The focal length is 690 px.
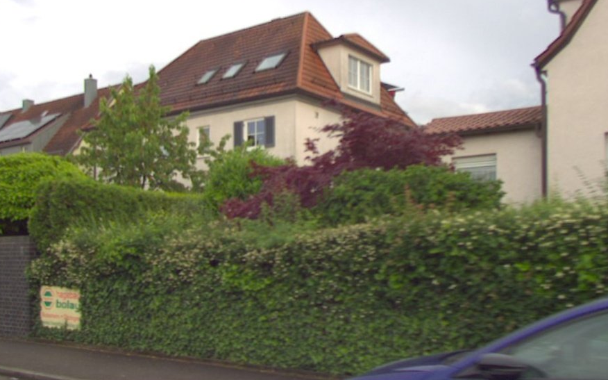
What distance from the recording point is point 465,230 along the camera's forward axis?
25.4 ft

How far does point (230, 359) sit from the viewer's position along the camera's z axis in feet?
31.2

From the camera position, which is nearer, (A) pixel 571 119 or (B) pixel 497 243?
(B) pixel 497 243

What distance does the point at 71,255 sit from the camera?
11.4 meters

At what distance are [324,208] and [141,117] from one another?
592 inches

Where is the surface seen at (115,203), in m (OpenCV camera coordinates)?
(-3.58, 0.25, 12.86)

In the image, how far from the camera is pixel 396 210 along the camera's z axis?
8.79 m

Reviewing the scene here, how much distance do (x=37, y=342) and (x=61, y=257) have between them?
1767mm

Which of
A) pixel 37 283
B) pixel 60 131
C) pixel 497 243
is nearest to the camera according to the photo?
pixel 497 243

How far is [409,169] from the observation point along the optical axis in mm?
10170

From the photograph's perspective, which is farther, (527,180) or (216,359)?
(527,180)

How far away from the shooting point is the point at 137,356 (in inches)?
411

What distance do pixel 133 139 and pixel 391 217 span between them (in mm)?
14319

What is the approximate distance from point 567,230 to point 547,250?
0.88 ft

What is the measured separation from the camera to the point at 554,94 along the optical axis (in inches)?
612

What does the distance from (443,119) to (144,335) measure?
1161 cm

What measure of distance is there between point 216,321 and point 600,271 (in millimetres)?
4969

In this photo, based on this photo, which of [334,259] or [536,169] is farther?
[536,169]

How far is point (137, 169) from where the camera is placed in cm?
2274

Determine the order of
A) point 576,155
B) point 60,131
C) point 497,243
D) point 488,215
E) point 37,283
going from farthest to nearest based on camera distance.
point 60,131, point 576,155, point 37,283, point 488,215, point 497,243

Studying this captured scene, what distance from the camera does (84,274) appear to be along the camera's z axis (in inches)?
445

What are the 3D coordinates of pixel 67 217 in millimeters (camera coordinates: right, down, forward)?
(-4244, 462, 12031)

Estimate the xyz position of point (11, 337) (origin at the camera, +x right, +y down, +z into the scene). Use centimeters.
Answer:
(-557, 272, 1245)
